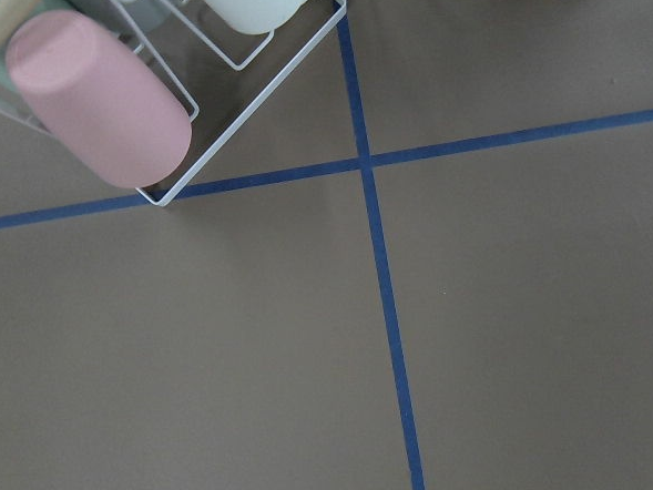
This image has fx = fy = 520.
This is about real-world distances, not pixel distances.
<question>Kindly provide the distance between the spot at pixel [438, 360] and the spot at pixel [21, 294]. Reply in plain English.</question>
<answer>The distance separating the spot at pixel [438, 360] and the spot at pixel [21, 294] is roughly 13.6 in.</answer>
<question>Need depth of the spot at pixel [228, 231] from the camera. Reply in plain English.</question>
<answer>Relative to the camera, the spot at pixel [228, 231] sits at a depth of 16.6 in.</answer>
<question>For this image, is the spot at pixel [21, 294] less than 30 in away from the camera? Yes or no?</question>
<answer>Yes</answer>
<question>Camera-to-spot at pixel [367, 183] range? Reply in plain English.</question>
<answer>Looking through the camera, the spot at pixel [367, 183] is about 16.5 in away.</answer>
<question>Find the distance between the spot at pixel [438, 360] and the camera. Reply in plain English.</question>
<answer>Along the camera's viewing axis, the spot at pixel [438, 360] is 16.1 in out.</answer>
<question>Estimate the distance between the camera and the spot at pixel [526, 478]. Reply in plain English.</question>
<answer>In camera coordinates, the spot at pixel [526, 478] has a depth of 15.7 in.</answer>
